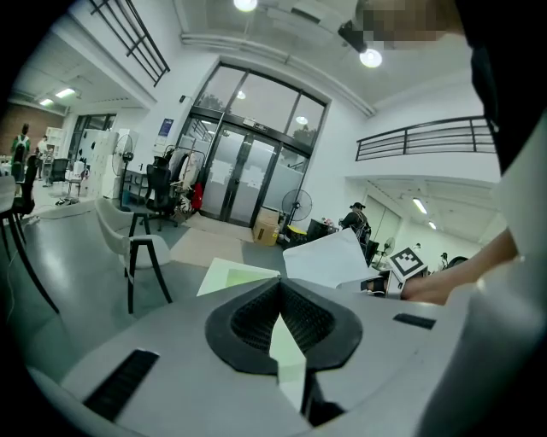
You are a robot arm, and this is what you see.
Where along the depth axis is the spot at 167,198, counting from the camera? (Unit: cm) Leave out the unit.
163.9
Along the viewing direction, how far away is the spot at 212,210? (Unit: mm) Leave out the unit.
3070
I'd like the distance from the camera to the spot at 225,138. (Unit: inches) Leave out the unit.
109.7
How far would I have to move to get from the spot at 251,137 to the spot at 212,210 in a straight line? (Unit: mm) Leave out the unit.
2096
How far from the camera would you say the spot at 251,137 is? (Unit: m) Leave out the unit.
2.946
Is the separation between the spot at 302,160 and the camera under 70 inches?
no
